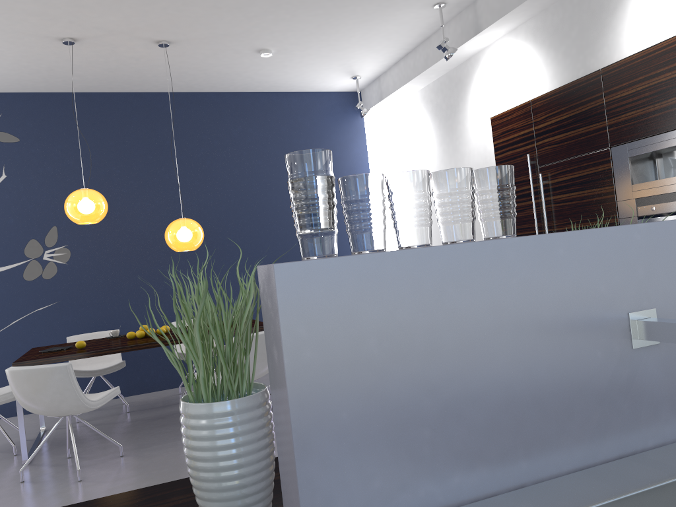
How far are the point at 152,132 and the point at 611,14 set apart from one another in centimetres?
495

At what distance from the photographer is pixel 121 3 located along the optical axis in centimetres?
465

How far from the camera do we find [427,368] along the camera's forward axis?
87 cm

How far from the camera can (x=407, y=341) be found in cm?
86

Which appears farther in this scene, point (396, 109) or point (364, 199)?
point (396, 109)

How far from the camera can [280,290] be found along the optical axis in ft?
2.62

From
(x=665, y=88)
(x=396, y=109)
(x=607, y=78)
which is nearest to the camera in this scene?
(x=665, y=88)

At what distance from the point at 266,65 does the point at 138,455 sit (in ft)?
13.8

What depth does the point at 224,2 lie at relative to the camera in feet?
15.9

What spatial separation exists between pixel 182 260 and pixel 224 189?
1009mm

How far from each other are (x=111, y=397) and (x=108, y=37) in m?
3.17

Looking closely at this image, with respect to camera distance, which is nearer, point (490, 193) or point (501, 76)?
point (490, 193)

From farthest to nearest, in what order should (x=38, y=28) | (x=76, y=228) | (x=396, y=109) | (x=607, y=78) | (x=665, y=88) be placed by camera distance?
(x=396, y=109)
(x=76, y=228)
(x=38, y=28)
(x=607, y=78)
(x=665, y=88)

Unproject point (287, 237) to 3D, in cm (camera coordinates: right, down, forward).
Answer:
(-64, -20, 742)

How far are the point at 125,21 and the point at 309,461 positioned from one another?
16.6 ft

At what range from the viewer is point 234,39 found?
18.4 feet

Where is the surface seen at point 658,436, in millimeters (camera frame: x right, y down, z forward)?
(561, 320, 1025)

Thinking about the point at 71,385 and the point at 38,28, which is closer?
the point at 71,385

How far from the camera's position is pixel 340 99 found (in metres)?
7.77

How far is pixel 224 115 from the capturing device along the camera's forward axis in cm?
721

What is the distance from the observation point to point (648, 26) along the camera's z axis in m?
4.06

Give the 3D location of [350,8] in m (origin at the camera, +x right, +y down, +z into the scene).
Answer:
(0.11, -2.18, 5.23)

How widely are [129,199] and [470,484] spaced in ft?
21.4
